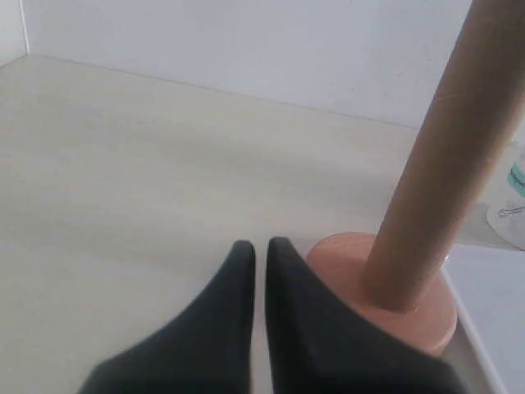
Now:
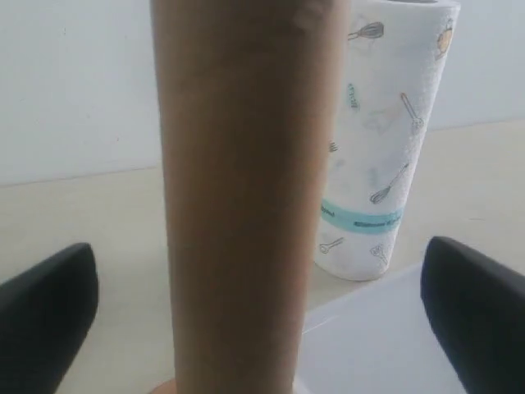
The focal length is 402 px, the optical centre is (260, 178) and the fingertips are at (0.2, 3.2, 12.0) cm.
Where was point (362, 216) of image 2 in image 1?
out of view
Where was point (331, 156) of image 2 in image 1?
out of view
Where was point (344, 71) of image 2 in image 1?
out of view
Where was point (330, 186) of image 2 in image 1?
out of view
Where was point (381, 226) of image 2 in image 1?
out of view
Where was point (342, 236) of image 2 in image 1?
[523, 206]
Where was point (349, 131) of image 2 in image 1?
out of view
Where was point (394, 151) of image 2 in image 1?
out of view
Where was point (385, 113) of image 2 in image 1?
out of view
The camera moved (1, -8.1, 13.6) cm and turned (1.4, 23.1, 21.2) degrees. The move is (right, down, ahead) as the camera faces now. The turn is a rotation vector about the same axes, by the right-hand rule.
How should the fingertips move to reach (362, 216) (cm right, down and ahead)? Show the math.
Same point in image 1: out of view, so can't triangulate
Depth by eye ≈ 34.8 cm
Right of the camera = (x - centre x) × depth / focal length = (362 - 260) × 34.8 / 402 = 8.8 cm
Down from the camera = (y - centre y) × depth / focal length = (216 - 178) × 34.8 / 402 = 3.3 cm
From the fingertips = (right, down, depth) - fingertips = (8.8, 3.3, 34.8) - (0.2, 3.2, 12.0) = (8.6, 0.1, 22.8) cm
Is that point where the fingertips would close? no
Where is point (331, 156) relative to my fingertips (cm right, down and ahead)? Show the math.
Same point in image 1: out of view, so can't triangulate
Depth by eye ≈ 33.9 cm
Right of the camera = (x - centre x) × depth / focal length = (331 - 260) × 33.9 / 402 = 6.0 cm
Down from the camera = (y - centre y) × depth / focal length = (156 - 178) × 33.9 / 402 = -1.9 cm
From the fingertips = (right, down, depth) - fingertips = (6.0, -1.9, 33.9) - (0.2, 3.2, 12.0) = (5.8, -5.1, 21.9) cm
Is that point where the fingertips would close? no
